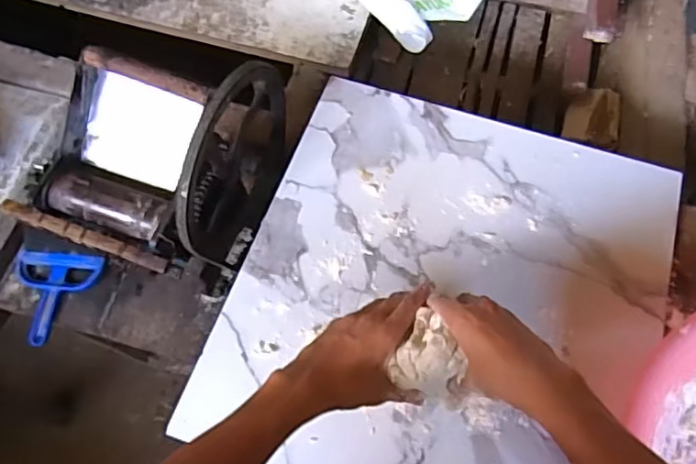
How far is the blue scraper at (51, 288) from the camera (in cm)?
90.1
